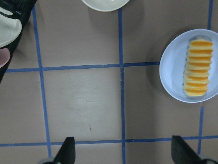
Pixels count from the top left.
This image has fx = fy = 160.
the depth at the plate located at column 172, row 64? Report lengths in mm. No need to be exact. Digits only.
476
Tell me the distance between the camera and the spot at column 73, row 23. Report lengths in mm. No need to be exact. Digits only.
450
In this photo, does the spot at column 119, row 59 lie less than 600 millimetres from the point the shot was taken from?
yes
For the log: distance between the spot at column 189, row 142 and the spot at column 193, row 130? Report lengths in mm. No need to be exact. Digits only.
43
